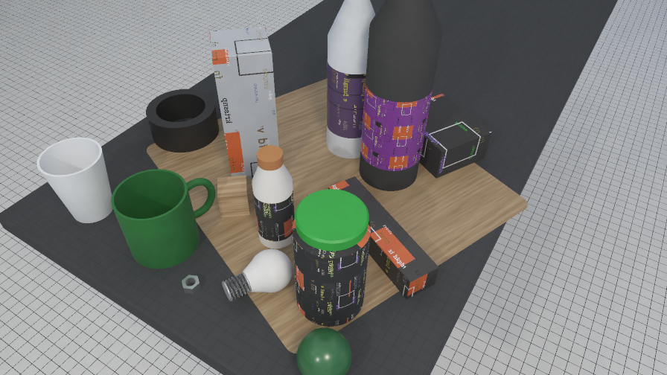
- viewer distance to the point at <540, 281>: 146 cm
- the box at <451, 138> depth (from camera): 74 cm
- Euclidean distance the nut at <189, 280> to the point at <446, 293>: 31 cm
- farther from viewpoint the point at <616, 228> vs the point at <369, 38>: the point at <616, 228>
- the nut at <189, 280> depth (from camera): 61 cm
